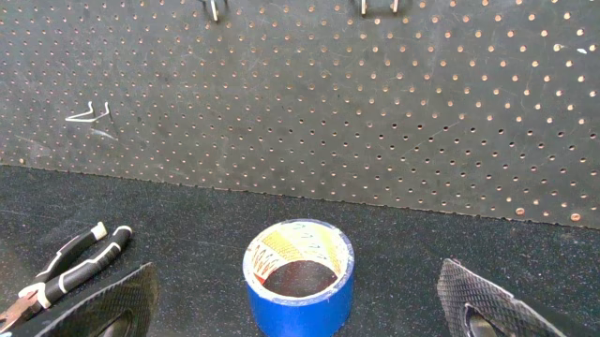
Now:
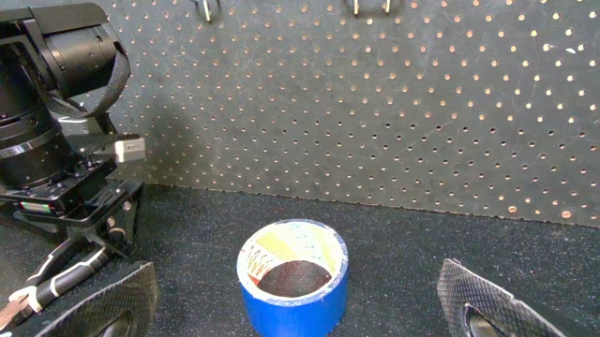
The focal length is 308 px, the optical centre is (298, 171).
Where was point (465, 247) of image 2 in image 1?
[472, 249]
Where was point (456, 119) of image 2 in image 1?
[463, 120]
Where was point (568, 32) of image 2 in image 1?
[579, 32]
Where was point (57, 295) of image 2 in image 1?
[65, 291]
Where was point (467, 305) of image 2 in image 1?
on the gripper
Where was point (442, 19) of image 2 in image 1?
[450, 19]
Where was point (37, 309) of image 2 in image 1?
[45, 305]
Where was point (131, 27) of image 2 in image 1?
[139, 27]
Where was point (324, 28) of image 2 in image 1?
[332, 28]
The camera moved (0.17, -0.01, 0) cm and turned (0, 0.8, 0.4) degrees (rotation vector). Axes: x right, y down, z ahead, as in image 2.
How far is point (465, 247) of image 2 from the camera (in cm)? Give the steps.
In image 1: (472, 249)
Lens distortion: small
Without the rotation = (472, 249) rotated by (0, -0.8, -0.4) degrees = (467, 247)
Shift in x = 467 - 465 = 2 px, too small to triangulate
Estimated depth ~ 31.0 cm
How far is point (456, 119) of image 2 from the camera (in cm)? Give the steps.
In image 1: (463, 120)
Lens distortion: small
Without the rotation = (463, 120) rotated by (0, -0.8, -0.4) degrees = (457, 119)
Shift in x = 457 - 456 = 1 px, too small to triangulate
Estimated depth ~ 31.0 cm
